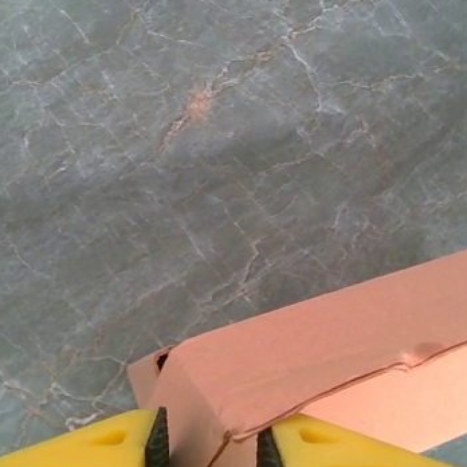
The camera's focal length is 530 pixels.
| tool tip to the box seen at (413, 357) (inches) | 1.5 |
